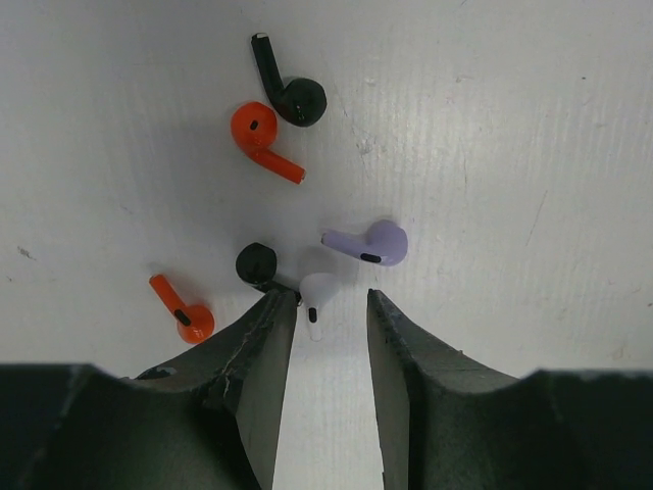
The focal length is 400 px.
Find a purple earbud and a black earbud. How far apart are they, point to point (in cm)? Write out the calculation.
Purple earbud: pixel (369, 244), depth ≈ 15.5 cm
Black earbud: pixel (257, 263), depth ≈ 15.6 cm
Difference in the image plane ≈ 4.4 cm
Depth difference = 15.6 - 15.5 = 0.1 cm
Distance = sqrt(difference in the image plane^2 + depth difference^2) = sqrt(4.4^2 + 0.1^2) = 4.4 cm
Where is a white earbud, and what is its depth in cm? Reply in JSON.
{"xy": [317, 294], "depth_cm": 16.7}
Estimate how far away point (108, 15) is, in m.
0.125
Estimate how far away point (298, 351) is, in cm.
17.8
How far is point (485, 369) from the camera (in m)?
0.076
